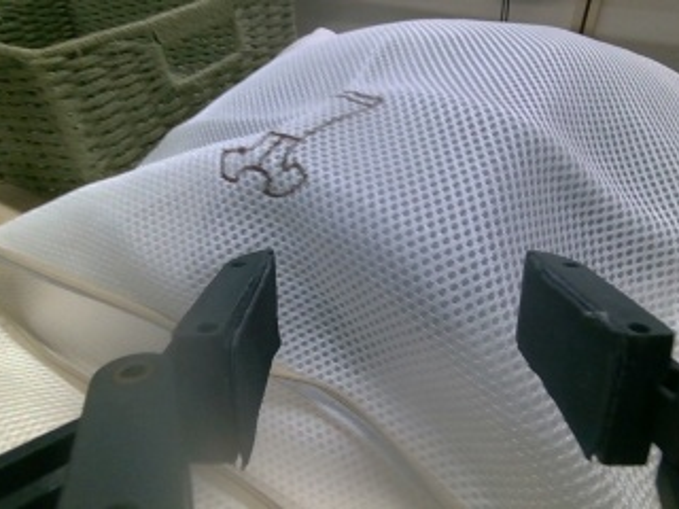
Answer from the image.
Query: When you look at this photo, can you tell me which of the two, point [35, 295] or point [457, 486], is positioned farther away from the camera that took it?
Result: point [35, 295]
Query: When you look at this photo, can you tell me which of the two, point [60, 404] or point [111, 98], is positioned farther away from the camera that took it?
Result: point [111, 98]
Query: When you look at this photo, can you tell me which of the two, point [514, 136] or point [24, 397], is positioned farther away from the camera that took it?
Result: point [24, 397]
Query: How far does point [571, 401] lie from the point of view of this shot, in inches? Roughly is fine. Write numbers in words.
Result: three inches
